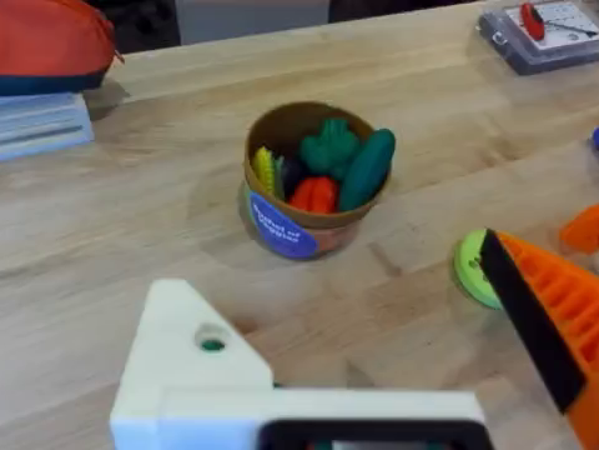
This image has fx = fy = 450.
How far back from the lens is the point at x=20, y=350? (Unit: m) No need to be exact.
~0.37m.
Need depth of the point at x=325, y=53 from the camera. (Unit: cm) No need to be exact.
~66cm.
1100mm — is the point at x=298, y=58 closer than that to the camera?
Yes.
